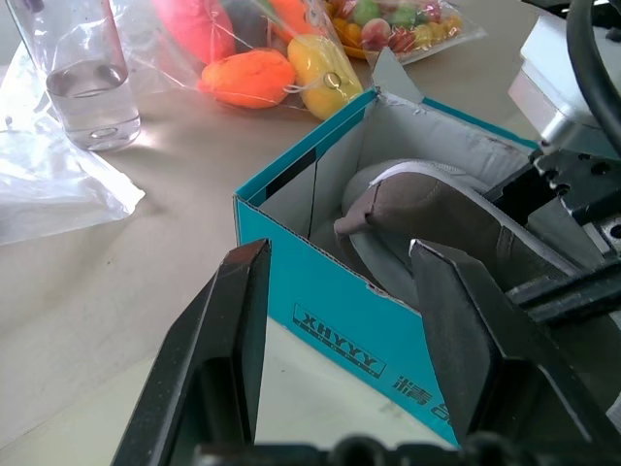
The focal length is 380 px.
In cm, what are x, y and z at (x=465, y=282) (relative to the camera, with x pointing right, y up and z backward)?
(3.0, -0.9, -7.4)

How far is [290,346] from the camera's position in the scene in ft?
0.675

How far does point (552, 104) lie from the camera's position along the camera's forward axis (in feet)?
0.366

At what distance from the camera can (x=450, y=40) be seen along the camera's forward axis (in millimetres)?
422

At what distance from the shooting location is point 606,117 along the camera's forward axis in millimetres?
88

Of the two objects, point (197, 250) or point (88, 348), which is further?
point (197, 250)

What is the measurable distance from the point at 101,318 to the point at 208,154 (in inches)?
5.73

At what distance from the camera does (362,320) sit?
0.158m

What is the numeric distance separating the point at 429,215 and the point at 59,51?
0.238m

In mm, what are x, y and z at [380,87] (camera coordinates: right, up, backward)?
(39, 82, -212)

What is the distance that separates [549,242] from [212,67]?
0.867ft

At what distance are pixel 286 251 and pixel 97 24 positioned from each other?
0.200 m

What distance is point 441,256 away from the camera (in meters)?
0.084

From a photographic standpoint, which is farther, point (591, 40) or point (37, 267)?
point (37, 267)

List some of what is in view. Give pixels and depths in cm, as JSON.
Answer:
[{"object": "grey shoes", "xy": [442, 208], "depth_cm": 16.9}]

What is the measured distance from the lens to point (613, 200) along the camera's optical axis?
11.8cm

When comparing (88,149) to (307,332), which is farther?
(88,149)

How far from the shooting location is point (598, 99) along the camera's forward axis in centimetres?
9.0
